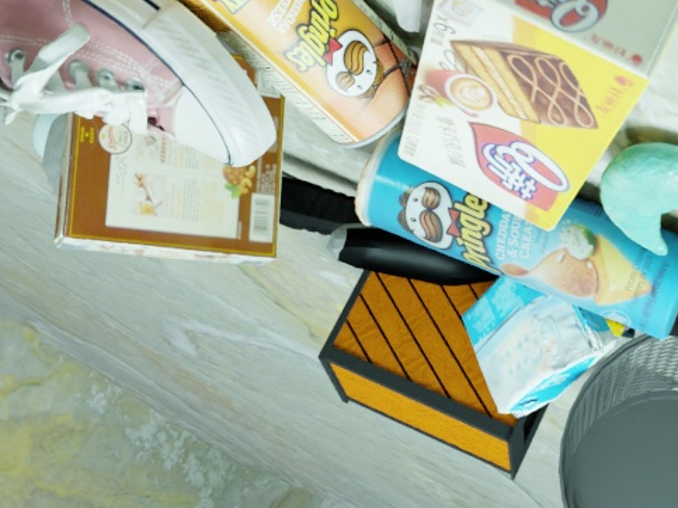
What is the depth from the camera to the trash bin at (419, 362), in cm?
110.9
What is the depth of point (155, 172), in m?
0.859
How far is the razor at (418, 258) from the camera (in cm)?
95.5
